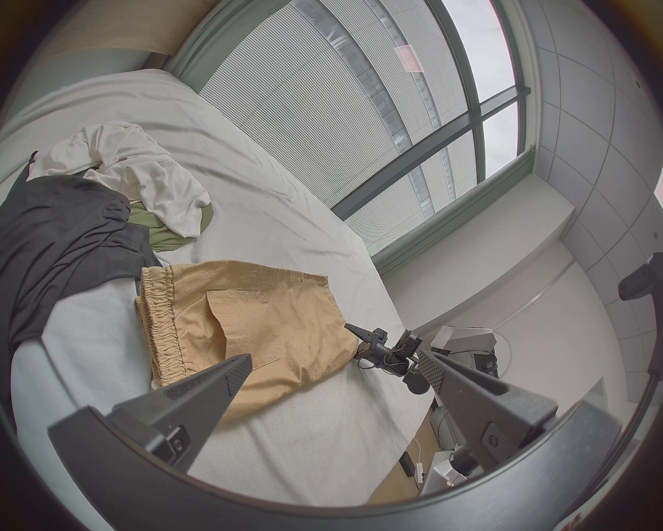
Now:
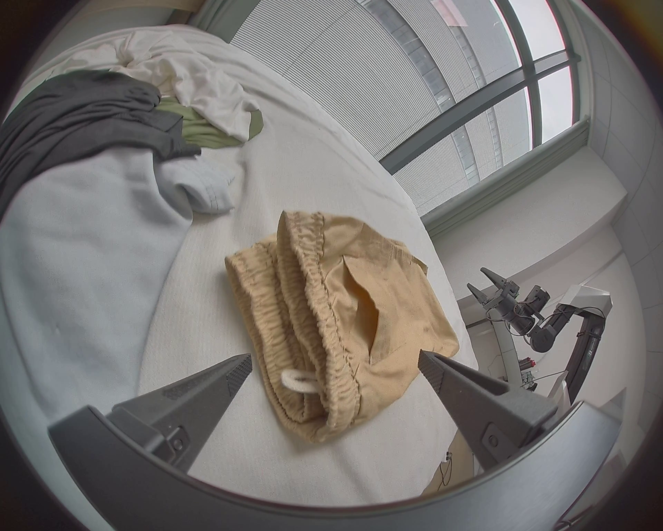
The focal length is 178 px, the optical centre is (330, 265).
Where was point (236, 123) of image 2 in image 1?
[189, 224]
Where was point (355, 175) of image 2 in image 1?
[296, 240]
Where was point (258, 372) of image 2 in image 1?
hidden
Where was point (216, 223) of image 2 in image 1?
hidden
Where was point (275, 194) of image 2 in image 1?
hidden
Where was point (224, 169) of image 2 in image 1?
hidden
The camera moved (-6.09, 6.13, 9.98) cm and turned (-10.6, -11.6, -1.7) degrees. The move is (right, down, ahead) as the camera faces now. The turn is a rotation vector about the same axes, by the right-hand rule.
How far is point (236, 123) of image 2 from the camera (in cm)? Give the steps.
Same point in image 1: (189, 224)
Lens distortion: too large to triangulate
Estimated depth ≈ 18.4 cm
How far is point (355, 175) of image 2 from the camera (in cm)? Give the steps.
Same point in image 1: (296, 240)
Lens distortion: too large to triangulate
Estimated depth ≈ 47.3 cm
